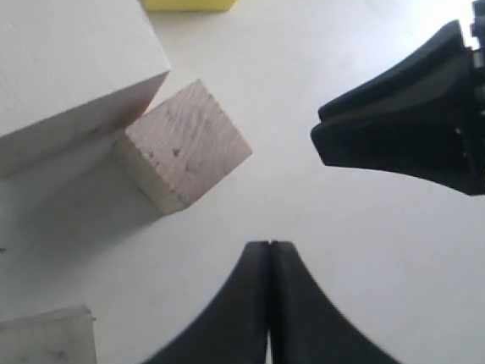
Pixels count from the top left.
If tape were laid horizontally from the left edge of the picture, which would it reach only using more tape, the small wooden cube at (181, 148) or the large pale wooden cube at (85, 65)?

the small wooden cube

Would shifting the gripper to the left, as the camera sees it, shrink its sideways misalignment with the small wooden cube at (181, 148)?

yes

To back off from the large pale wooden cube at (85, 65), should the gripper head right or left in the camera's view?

right

